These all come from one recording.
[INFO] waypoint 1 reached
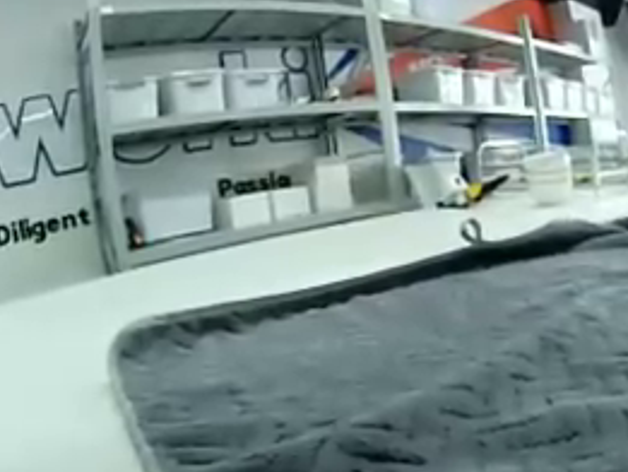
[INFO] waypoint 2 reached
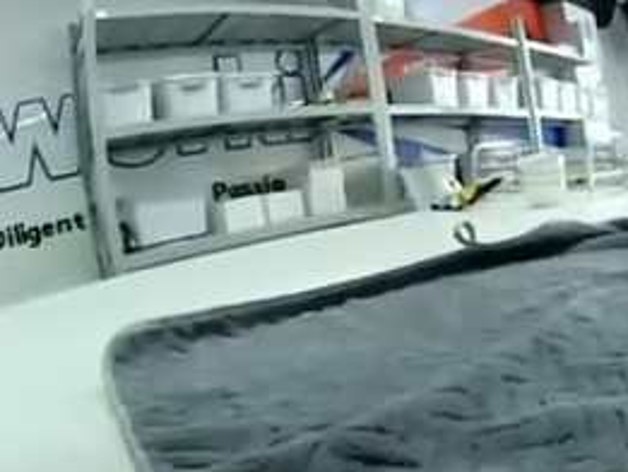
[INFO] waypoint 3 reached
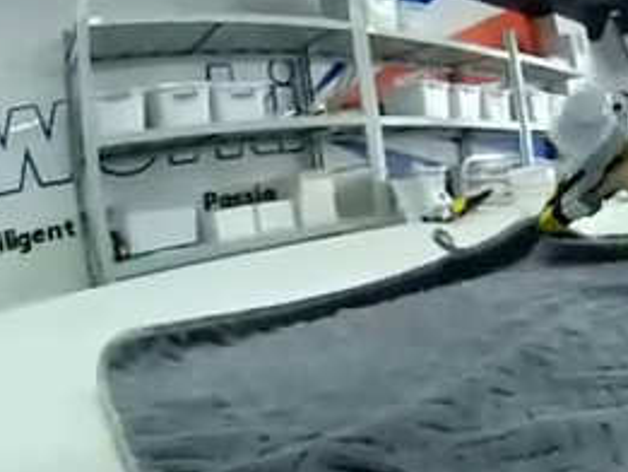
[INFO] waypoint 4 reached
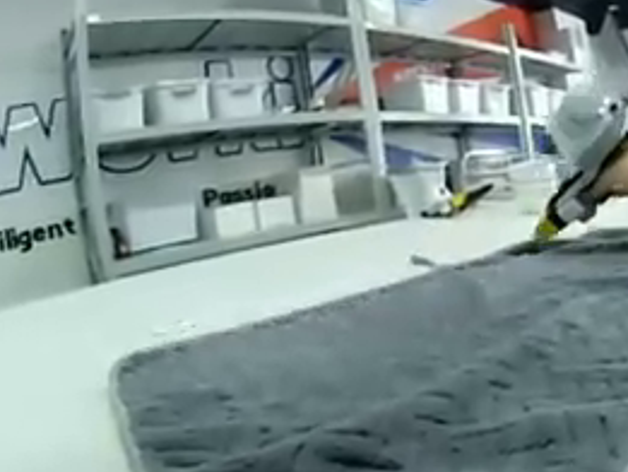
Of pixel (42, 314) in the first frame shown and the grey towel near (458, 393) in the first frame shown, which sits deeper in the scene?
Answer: Pixel (42, 314) in the first frame shown
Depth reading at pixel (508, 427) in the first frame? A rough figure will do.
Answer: Approximately 18 centimetres
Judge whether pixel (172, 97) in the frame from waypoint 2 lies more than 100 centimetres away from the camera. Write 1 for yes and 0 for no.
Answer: 1
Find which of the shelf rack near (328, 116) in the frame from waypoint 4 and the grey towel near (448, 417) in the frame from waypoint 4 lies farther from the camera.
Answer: The shelf rack
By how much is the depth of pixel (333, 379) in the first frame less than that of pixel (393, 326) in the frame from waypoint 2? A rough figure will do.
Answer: 8 centimetres
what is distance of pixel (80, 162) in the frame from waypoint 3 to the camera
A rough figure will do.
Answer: Approximately 243 centimetres
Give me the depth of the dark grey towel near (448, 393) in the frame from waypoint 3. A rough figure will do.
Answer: Approximately 24 centimetres
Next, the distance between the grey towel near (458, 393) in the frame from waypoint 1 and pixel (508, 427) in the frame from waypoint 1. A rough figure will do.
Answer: Approximately 4 centimetres
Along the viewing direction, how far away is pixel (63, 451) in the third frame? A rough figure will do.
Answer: Approximately 24 centimetres
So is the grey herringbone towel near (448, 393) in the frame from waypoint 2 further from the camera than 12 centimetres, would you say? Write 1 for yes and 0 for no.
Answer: 1
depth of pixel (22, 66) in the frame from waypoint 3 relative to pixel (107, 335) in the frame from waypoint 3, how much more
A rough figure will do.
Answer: Approximately 182 centimetres
